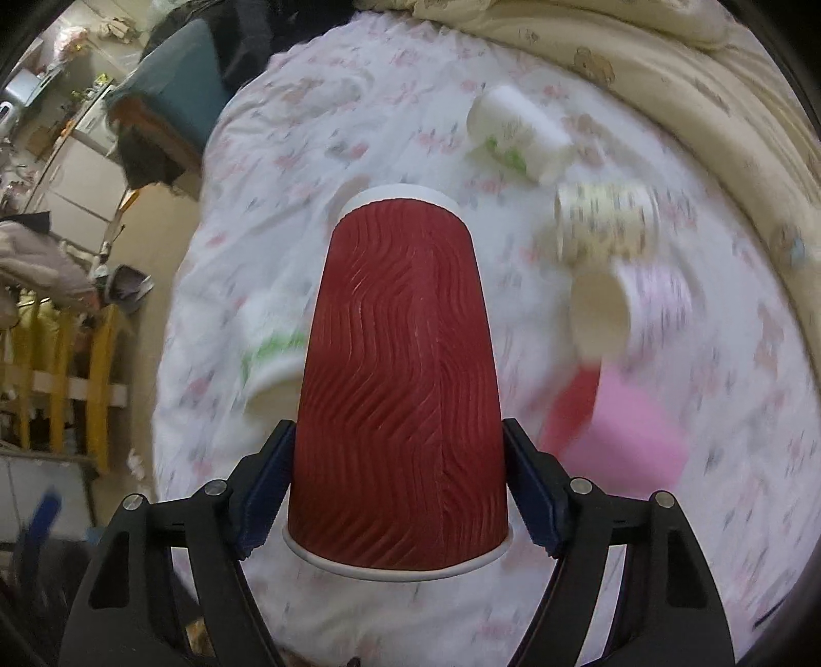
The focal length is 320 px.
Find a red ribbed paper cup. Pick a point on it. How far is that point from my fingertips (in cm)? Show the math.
Where the fingertips would meet: at (400, 428), depth ≈ 12.9 cm
Red ribbed paper cup: at (397, 489), depth ≈ 7.7 cm
Forward = object depth - fingertip depth = 7.7 - 12.9 = -5.2 cm
Right of the fingertips ≈ -0.1 cm
Down from the fingertips ≈ 0.3 cm
Straight-line distance = √(forward² + right² + down²) = √((-5.2)² + (-0.1)² + 0.3²) = 5.2 cm
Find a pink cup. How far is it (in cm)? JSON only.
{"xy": [605, 429], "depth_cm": 13.0}
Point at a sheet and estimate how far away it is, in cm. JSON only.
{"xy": [366, 105], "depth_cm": 30.1}
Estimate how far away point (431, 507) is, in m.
0.076
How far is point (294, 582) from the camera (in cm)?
20.1
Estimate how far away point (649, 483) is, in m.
0.130
